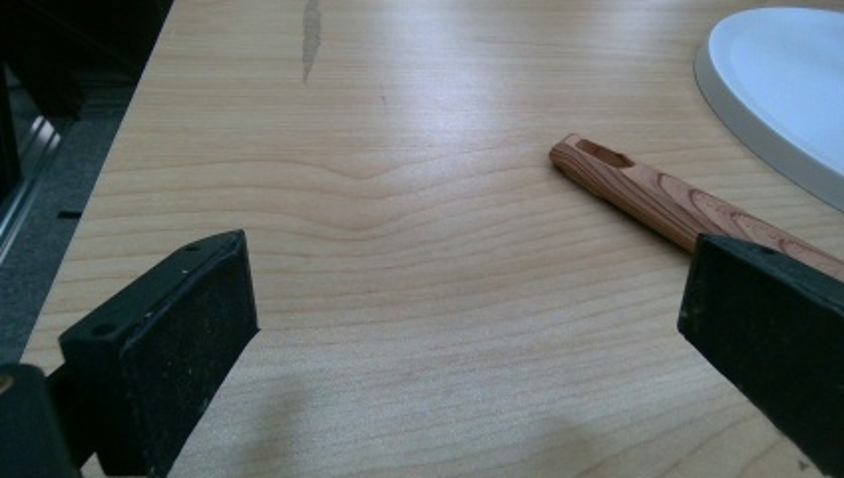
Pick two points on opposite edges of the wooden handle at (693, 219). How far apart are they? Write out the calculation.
True span ≈ 2.0 cm
Opposite edges: (681, 248), (706, 194)
Apparent span = √((706 - 681)² + (248 - 194)²) = 60 px
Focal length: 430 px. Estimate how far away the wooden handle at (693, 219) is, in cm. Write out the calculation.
Depth = focal length × true span / apparent span = 430 × 2.0 / 60 = 14.3 cm
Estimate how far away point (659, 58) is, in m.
0.240
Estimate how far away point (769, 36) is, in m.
0.248
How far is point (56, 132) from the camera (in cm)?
103.4
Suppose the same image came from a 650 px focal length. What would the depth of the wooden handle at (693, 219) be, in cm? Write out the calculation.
Depth = focal length × true span / apparent span = 650 × 2.0 / 60 = 21.7 cm
